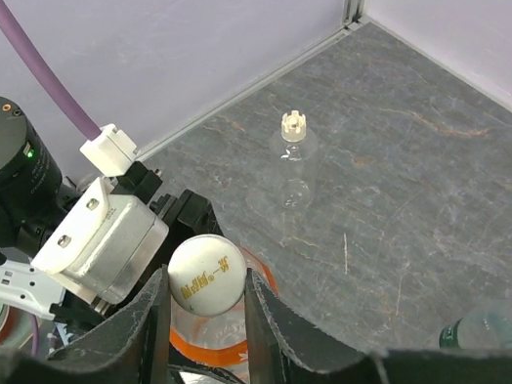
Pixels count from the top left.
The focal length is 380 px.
If crop_x is updated from the white cap @ (208, 265)'s center x to the tiny bottle @ (295, 148)'s center x, does the crop move toward the right or left?

right

Is the statement that the tiny bottle @ (295, 148) outsizes the white cap @ (208, 265) in real life untrue?

no

Would it be wrong to call the tiny bottle @ (295, 148) the larger one compared with the white cap @ (208, 265)?

no

After rotating the photo 90 degrees counterclockwise, is the tiny bottle @ (295, 148) higher or lower than the white cap @ (208, 265)?

higher

